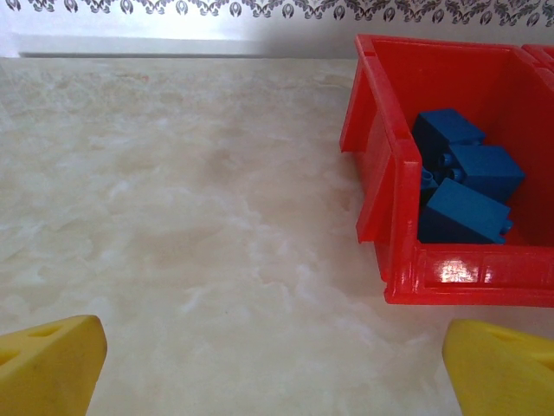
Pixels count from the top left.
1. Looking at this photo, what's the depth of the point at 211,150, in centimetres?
About 27.1 cm
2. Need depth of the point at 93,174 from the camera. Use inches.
About 9.7 in
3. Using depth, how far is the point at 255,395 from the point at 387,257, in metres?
About 0.097 m
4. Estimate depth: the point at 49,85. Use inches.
About 13.1 in
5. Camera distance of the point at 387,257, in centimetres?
About 18.6 cm
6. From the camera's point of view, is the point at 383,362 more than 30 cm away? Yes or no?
No
